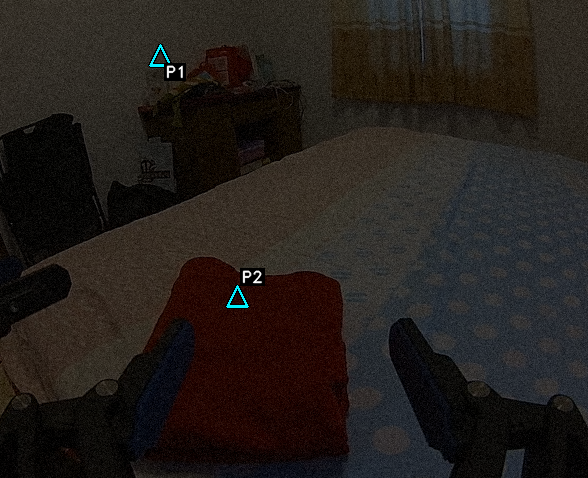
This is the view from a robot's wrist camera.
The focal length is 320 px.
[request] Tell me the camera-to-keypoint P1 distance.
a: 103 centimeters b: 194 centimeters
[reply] b
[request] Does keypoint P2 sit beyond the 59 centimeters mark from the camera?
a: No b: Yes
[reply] a
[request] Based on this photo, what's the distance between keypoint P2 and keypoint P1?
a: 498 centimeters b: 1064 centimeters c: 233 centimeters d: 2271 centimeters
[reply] c
